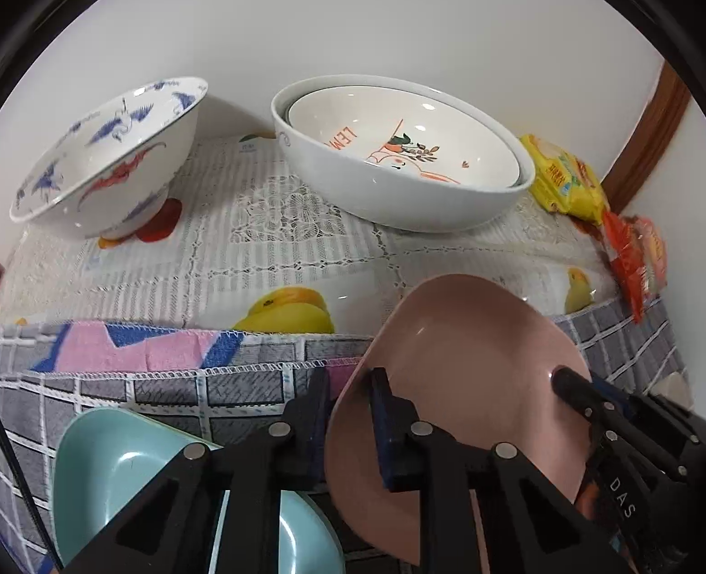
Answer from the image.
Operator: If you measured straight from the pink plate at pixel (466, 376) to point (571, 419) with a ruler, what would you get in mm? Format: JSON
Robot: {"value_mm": 79}
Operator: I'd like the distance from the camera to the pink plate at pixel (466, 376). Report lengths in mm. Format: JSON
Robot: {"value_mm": 138}
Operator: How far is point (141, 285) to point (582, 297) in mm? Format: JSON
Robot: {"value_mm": 341}
